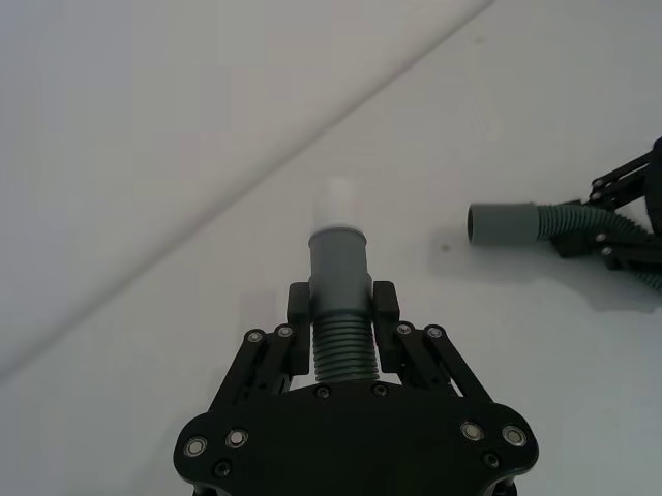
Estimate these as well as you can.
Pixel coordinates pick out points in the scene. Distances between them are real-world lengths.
Operator: From the point at (25, 270), how far is the point at (267, 338)?
Robot: ~0.181 m
Operator: Find out if the point at (121, 99) is farther than 0.15 m from the camera
Yes or no?
Robot: yes
Operator: is the camera less than 0.052 m away from the point at (232, 401)
Yes or no?
Robot: no
Operator: What's the distance from my viewpoint to the point at (267, 338)?
Robot: ~0.149 m
Operator: In this picture, how far from the camera is the point at (25, 270)?
Robot: ~0.237 m
Operator: Please verify whether the lens is less than 0.11 m from the point at (203, 209). Yes or no?
Robot: no
